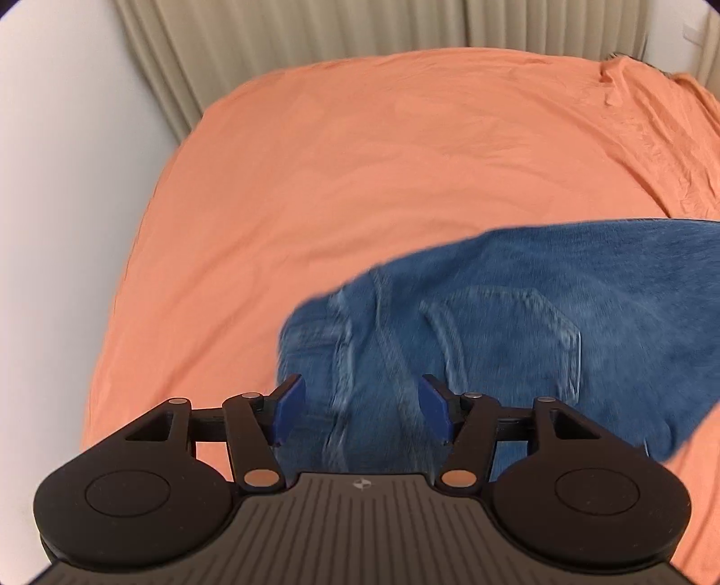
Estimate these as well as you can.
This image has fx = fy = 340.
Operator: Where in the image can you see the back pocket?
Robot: (x=503, y=333)
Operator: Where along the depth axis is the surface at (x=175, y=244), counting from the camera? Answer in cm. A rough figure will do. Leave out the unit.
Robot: 37
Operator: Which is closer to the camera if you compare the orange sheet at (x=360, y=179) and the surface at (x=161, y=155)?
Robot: orange sheet at (x=360, y=179)
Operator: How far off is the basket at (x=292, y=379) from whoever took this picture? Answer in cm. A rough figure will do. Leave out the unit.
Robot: No basket visible.
